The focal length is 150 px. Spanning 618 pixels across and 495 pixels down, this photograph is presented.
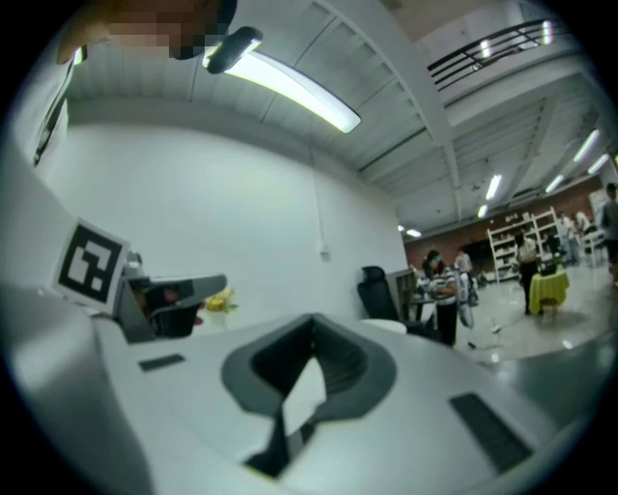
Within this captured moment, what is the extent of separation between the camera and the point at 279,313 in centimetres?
86.4

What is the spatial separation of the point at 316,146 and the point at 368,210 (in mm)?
1074

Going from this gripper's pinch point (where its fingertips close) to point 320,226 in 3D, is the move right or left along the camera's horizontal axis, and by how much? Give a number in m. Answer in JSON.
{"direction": "right", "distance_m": 0.072}

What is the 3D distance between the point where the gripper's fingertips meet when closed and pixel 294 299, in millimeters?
915

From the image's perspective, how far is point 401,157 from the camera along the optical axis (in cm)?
158.2

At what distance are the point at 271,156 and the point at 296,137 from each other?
0.522 meters

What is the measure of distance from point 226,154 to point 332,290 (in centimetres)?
135.8

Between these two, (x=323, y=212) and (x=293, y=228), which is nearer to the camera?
(x=293, y=228)

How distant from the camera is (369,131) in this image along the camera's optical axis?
137.7 centimetres

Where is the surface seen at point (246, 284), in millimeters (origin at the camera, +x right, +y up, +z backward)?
(-388, -244, -792)

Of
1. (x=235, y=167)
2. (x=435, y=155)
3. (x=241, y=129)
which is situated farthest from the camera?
(x=435, y=155)

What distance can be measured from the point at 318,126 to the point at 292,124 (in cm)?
28.0

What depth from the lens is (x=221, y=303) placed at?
49.3cm

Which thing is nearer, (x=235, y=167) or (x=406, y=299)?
(x=235, y=167)

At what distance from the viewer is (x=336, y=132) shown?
4.643 ft

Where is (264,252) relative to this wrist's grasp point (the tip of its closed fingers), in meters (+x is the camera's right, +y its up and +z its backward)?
(-0.306, -0.009, -0.799)

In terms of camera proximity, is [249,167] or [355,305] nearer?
[249,167]

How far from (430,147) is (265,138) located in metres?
1.887

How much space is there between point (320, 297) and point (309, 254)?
13.45 inches

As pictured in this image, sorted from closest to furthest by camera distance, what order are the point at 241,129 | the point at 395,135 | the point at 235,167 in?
the point at 235,167
the point at 241,129
the point at 395,135

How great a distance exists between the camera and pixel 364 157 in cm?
180.4

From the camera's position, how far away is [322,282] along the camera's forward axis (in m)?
1.128

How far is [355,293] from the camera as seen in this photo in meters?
1.340

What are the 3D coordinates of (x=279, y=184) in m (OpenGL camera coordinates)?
(-0.269, 0.478, -1.111)

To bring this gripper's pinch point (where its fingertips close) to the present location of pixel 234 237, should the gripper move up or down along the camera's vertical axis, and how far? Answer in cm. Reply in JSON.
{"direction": "up", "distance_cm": 8.8}

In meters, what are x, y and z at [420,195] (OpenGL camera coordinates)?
(2.529, 1.113, -2.861)

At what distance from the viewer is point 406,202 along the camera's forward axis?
10.450 ft
